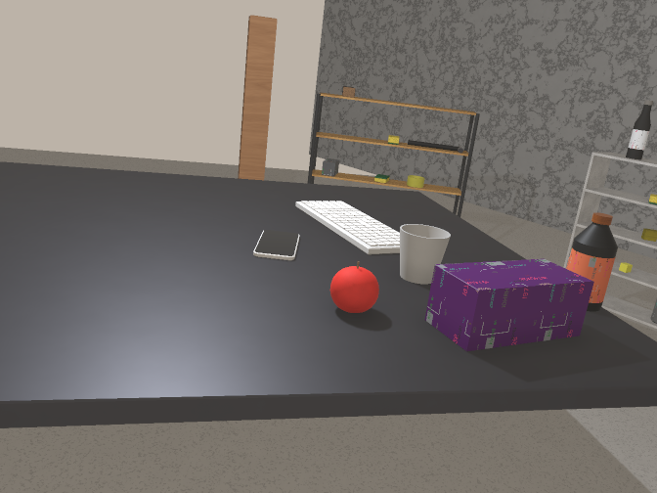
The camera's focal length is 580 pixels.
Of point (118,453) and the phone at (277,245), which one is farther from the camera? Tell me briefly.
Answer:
Point (118,453) is further away.
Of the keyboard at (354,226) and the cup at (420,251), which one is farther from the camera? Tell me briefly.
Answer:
The keyboard is further away.
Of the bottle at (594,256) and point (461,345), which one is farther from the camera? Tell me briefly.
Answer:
The bottle at (594,256) is further away.
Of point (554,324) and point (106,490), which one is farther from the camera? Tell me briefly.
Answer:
Point (106,490) is further away.
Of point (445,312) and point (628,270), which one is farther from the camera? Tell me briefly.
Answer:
Point (628,270) is further away.
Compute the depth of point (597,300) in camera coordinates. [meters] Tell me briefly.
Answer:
That's 0.944 metres.
